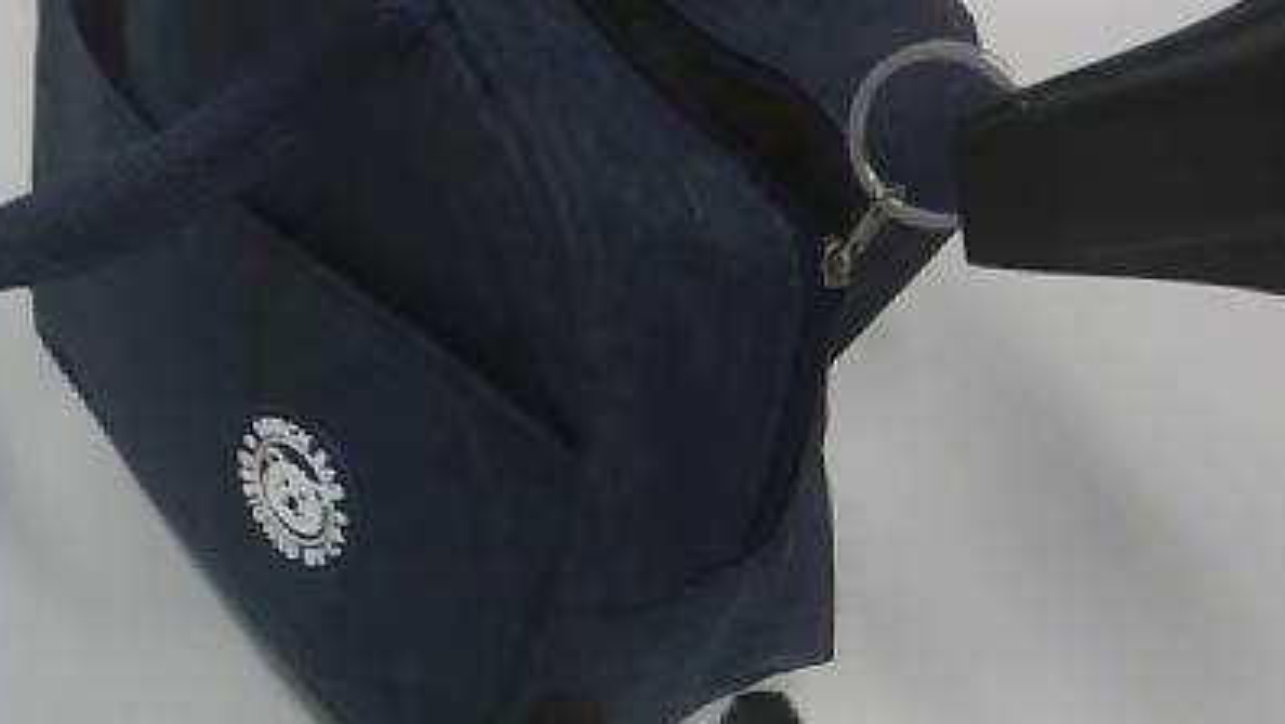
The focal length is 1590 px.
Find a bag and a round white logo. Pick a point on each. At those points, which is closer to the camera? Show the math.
Bag: pixel (449, 248), depth: about 28.1 cm
Round white logo: pixel (290, 475), depth: about 34.1 cm
Compare the depths: 28.1 < 34.1
Closer to the camera: bag
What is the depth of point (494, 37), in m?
0.272
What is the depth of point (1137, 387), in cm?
53.1
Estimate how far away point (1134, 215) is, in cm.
27.0
